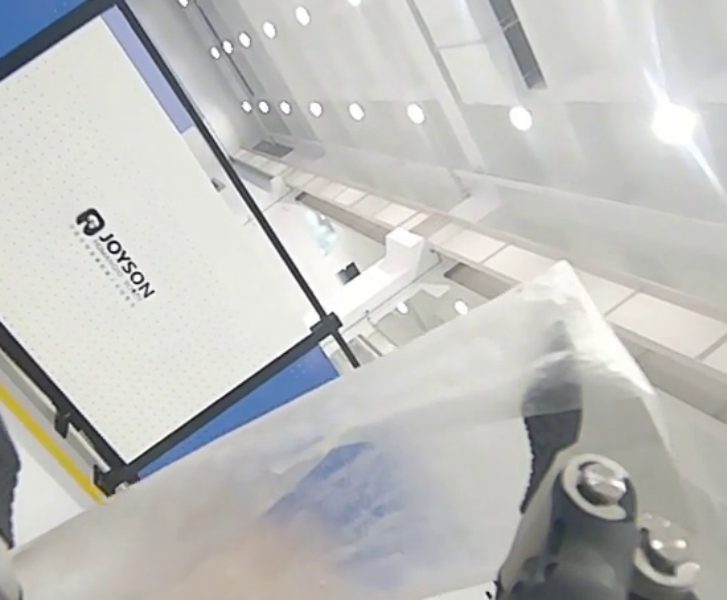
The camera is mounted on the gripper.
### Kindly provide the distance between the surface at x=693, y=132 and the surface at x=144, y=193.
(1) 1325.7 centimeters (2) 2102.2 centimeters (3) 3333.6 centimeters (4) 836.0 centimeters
4

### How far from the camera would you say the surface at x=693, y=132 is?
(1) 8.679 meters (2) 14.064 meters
1

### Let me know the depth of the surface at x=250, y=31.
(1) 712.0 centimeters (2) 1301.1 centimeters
2

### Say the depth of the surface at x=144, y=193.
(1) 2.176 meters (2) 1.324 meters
1

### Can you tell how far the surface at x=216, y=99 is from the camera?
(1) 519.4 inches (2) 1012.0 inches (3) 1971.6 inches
1

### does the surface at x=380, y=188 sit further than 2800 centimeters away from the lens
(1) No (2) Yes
1

